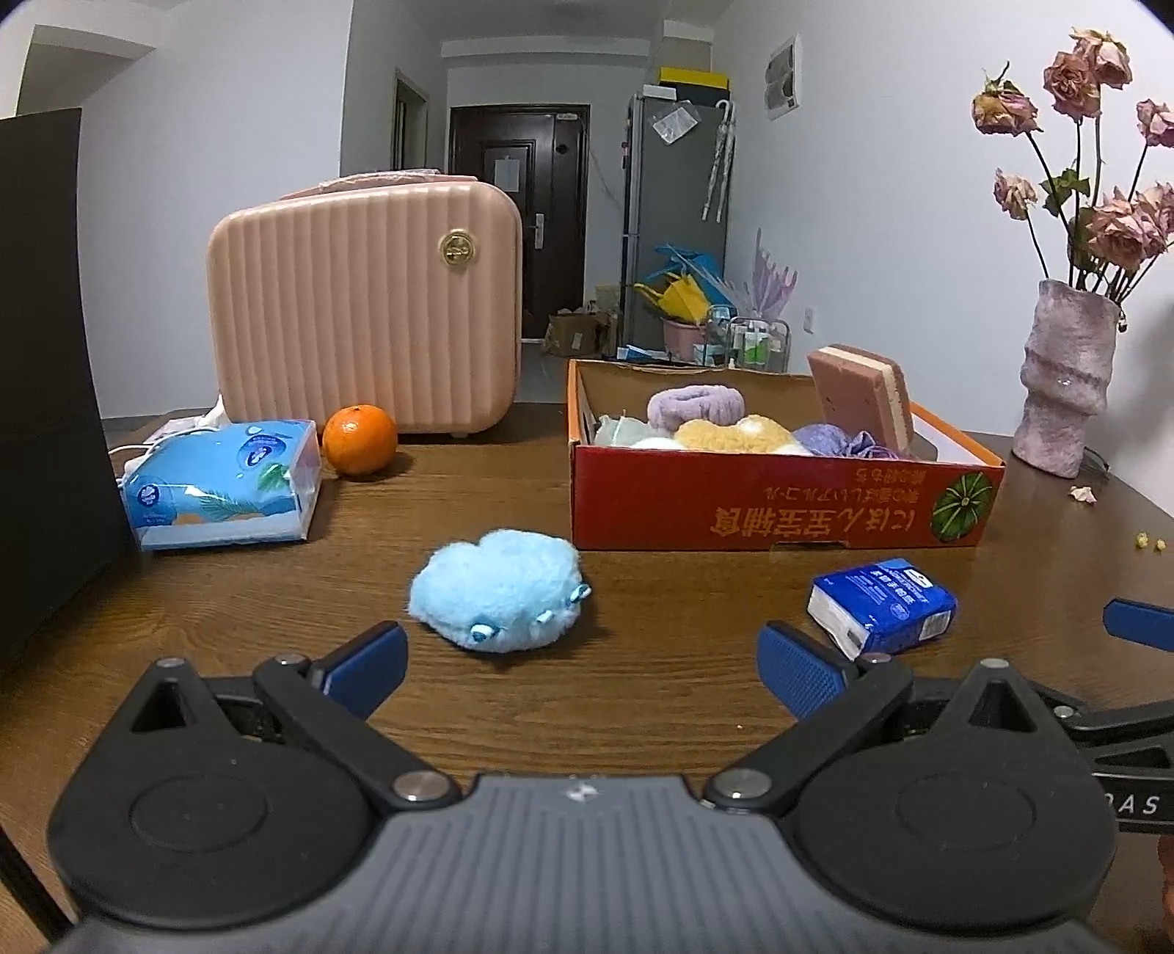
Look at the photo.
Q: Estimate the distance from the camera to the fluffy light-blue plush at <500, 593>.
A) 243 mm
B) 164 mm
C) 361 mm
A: A
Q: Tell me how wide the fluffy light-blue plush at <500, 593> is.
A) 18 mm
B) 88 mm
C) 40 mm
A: B
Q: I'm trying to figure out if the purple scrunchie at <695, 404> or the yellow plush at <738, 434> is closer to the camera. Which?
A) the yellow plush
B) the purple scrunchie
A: A
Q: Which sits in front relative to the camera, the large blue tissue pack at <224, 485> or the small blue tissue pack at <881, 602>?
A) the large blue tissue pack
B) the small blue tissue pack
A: B
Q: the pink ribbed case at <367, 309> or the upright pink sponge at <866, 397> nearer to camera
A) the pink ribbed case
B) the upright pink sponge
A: B
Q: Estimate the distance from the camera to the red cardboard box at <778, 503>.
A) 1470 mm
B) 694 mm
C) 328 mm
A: C
